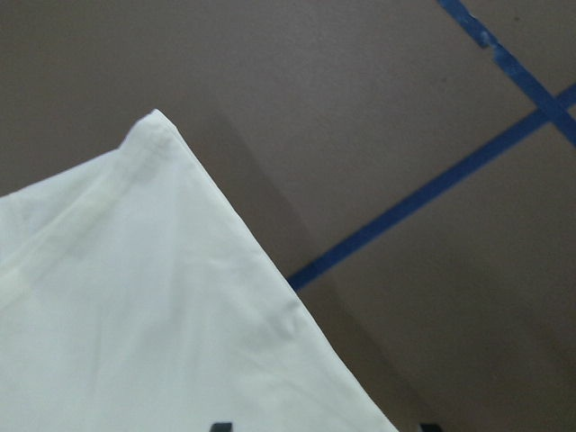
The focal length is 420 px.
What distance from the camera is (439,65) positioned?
25.6 centimetres

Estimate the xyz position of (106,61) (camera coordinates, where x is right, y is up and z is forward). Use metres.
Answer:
(-0.142, 0.119, 0.323)

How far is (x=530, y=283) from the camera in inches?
8.74

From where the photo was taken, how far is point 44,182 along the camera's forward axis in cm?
31.4

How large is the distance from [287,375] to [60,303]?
0.559 ft

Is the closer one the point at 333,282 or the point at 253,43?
the point at 333,282

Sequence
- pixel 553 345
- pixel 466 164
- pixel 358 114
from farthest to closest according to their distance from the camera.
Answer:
pixel 358 114 → pixel 466 164 → pixel 553 345

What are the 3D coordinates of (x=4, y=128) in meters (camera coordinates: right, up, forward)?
(-0.230, 0.070, 0.336)

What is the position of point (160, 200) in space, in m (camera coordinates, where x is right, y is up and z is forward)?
(-0.086, 0.010, 0.278)

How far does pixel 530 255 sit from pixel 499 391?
2.91 inches

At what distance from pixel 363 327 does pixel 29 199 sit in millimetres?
263

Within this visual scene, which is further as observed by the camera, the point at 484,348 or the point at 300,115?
the point at 300,115

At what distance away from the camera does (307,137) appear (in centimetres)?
26.9

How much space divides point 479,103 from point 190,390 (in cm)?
24.0

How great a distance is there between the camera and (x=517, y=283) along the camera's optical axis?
8.80 inches

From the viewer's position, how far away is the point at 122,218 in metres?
0.289

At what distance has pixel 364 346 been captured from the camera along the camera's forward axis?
0.237 meters

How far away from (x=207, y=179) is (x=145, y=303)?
8.9 centimetres

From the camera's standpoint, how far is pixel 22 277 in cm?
30.4

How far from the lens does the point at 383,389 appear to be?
0.230 metres

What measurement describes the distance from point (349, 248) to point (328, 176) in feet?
0.155

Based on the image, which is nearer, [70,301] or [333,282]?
[333,282]

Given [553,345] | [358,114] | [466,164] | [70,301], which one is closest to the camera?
[553,345]
